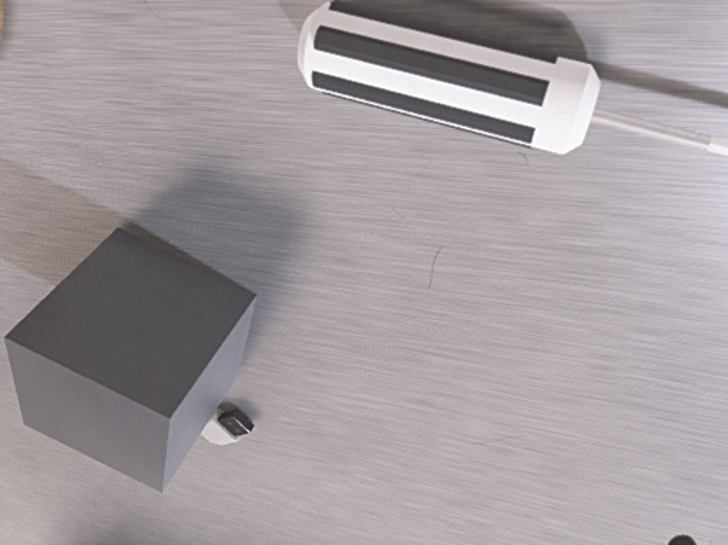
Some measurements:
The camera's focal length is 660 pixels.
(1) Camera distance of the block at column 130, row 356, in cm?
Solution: 21.1 centimeters.
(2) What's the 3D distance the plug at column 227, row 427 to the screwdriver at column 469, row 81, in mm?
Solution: 216 millimeters.
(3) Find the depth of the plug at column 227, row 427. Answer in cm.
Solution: 30.1 centimeters.
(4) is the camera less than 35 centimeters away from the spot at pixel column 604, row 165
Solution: Yes.
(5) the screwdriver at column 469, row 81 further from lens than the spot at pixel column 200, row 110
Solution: No.
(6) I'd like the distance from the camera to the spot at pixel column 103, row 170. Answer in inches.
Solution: 8.9 inches.
